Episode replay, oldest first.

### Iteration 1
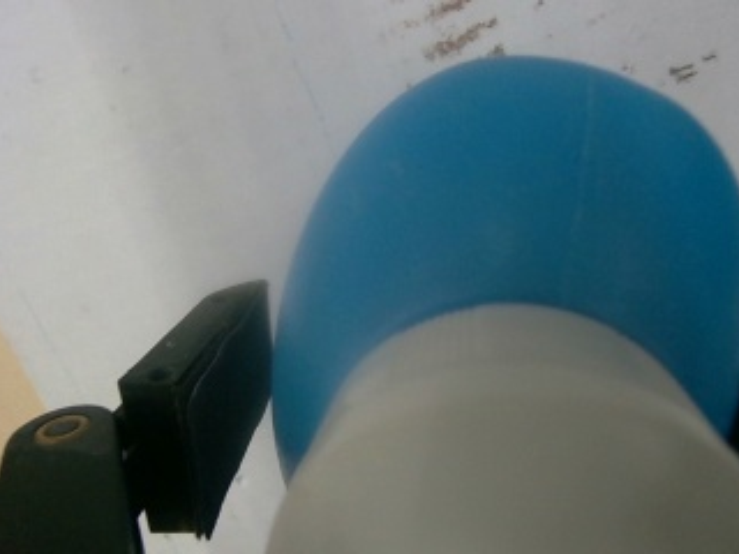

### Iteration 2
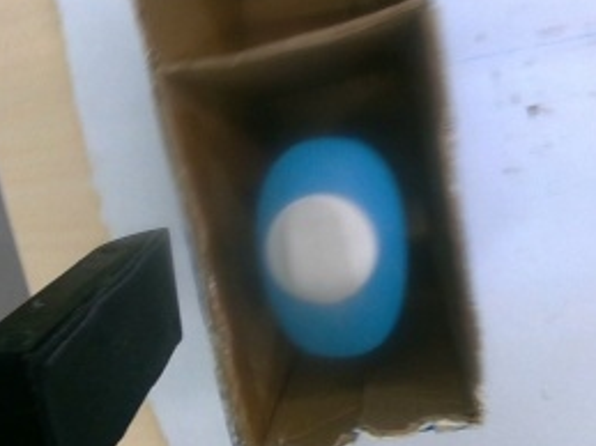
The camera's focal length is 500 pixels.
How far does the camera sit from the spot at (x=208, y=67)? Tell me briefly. Somewhere near 179 millimetres.
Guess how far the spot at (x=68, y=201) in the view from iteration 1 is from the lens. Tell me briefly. Looks like 242 millimetres.
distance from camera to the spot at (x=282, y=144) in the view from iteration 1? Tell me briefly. About 215 millimetres from the camera.
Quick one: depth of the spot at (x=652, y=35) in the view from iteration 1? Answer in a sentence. I'd estimate 177 millimetres.
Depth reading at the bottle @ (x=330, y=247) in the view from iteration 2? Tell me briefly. 147 millimetres, roughly.
